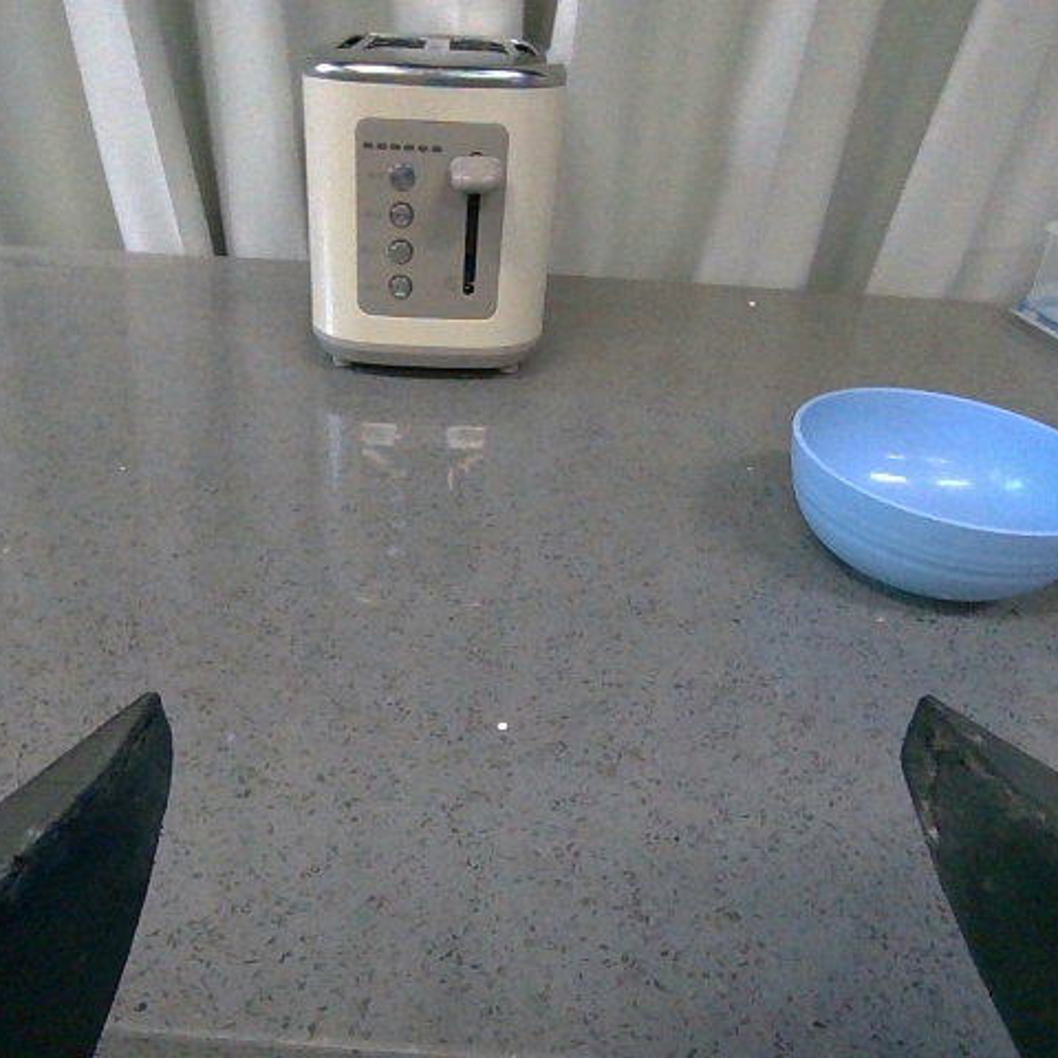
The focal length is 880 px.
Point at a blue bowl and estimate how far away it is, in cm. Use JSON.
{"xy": [948, 497], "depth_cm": 42.3}
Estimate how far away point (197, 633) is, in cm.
33.9
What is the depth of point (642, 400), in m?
0.55
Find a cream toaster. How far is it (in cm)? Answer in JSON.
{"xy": [430, 131], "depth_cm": 47.3}
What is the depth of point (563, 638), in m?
0.35
